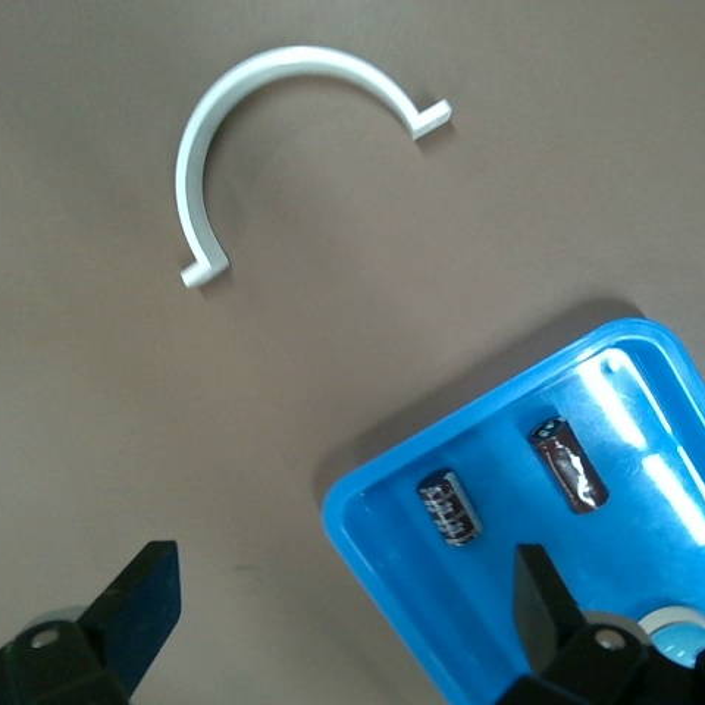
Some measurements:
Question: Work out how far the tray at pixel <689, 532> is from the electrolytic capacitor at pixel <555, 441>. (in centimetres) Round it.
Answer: 13

